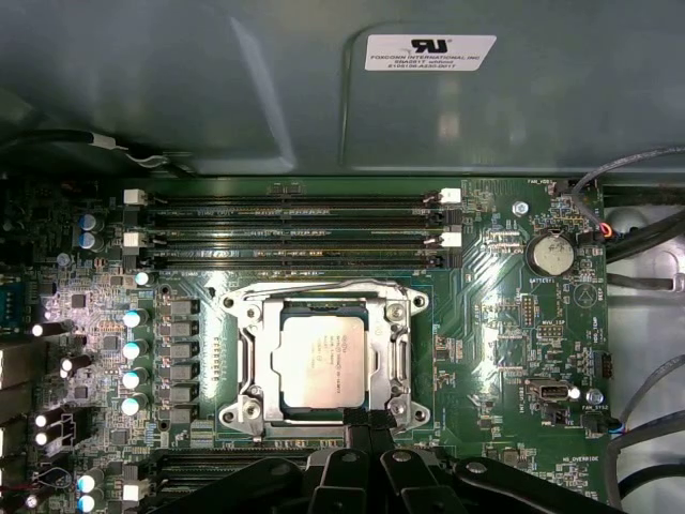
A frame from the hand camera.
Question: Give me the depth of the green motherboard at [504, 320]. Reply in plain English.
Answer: Relative to the camera, the green motherboard at [504, 320] sits at a depth of 8.3in.

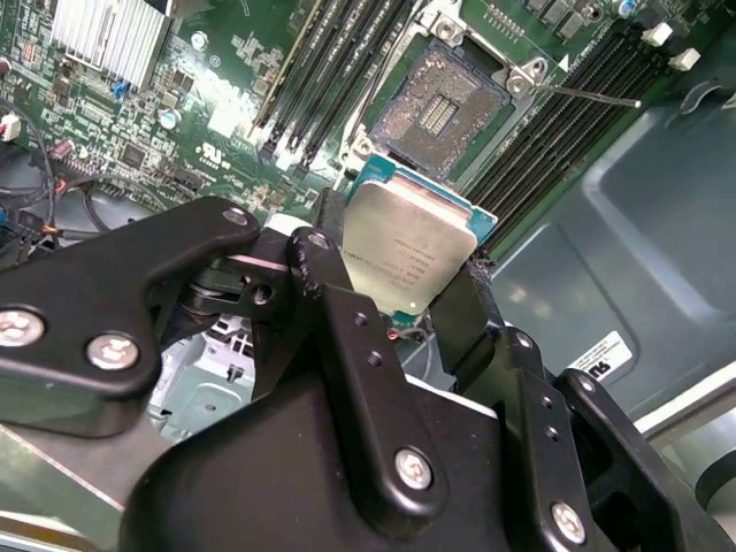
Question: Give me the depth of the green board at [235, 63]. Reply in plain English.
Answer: Relative to the camera, the green board at [235, 63] sits at a depth of 9.1in.

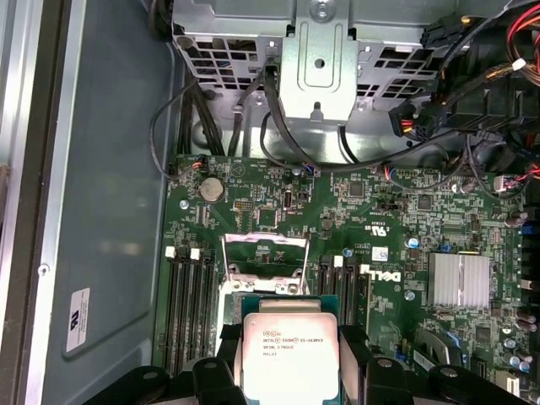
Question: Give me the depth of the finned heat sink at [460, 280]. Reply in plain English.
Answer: Relative to the camera, the finned heat sink at [460, 280] sits at a depth of 10.4in.

